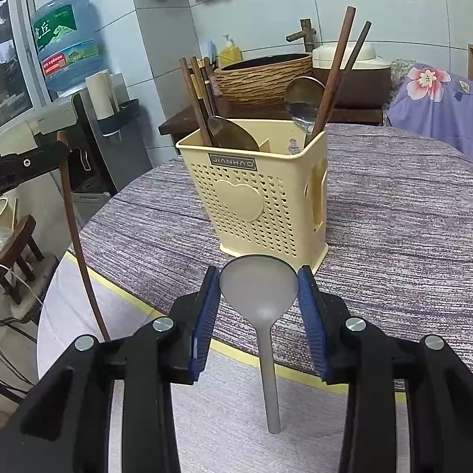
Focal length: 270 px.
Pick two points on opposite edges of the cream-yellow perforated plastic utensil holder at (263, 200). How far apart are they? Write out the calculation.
True size ~ 13.4 cm
Opposite edges: (200, 196), (325, 195)
Size in pixels = sqrt((325 - 200)**2 + (196 - 195)**2) = 125 px
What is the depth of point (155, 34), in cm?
86.2
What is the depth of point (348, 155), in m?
0.490
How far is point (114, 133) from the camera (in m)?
0.849
